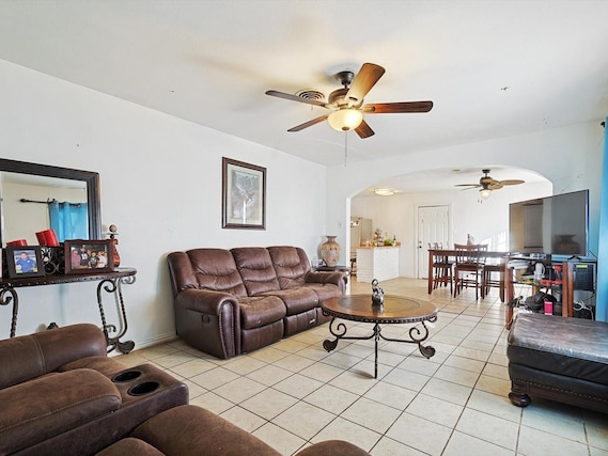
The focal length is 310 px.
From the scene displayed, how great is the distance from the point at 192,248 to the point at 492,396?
3199 millimetres

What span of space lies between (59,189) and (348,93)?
2519mm

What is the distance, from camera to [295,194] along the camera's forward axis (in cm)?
517

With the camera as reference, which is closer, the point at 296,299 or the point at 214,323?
the point at 214,323

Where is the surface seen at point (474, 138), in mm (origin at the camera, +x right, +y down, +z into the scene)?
(2259, -1184, 4070)

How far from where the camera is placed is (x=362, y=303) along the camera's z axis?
2.97 meters

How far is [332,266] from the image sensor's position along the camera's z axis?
5.23 metres

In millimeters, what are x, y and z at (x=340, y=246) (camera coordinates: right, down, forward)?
(652, 323, 5553)

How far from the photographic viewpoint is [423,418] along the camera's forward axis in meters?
1.98

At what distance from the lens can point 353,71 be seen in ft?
8.02

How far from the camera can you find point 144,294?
327 cm

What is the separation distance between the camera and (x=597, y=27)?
6.15 ft

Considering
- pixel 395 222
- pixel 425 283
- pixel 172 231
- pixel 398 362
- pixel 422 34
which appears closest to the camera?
pixel 422 34

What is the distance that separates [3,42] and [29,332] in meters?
2.12

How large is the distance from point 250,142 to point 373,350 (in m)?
3.09

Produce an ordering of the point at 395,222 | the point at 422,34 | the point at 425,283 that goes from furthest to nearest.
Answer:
the point at 395,222, the point at 425,283, the point at 422,34

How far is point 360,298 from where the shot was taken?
3220mm

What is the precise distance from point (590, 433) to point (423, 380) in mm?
998

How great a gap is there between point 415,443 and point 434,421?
285 millimetres

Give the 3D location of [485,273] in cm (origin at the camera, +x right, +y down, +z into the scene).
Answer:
(341, 86, 577)

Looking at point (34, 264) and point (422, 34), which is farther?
point (34, 264)

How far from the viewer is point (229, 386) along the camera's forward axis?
95.6 inches

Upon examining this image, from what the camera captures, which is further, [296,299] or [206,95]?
[296,299]
